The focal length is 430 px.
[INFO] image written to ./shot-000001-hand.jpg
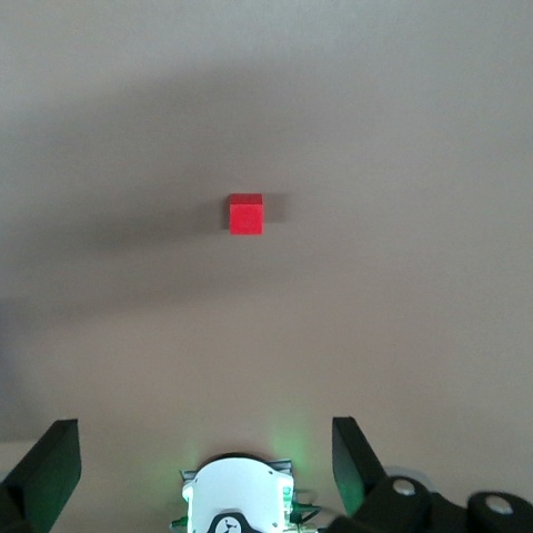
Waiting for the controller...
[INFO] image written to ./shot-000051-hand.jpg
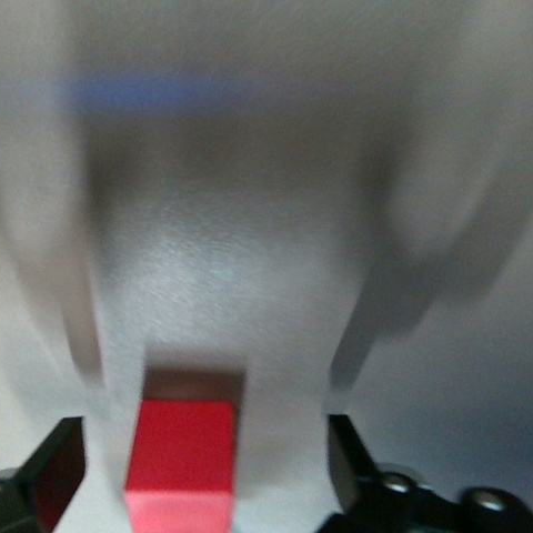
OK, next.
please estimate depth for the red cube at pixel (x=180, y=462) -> I'd say 0.145 meters.
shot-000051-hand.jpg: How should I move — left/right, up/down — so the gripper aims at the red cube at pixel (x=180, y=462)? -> Approximately 0.008 meters left and 0.004 meters down.
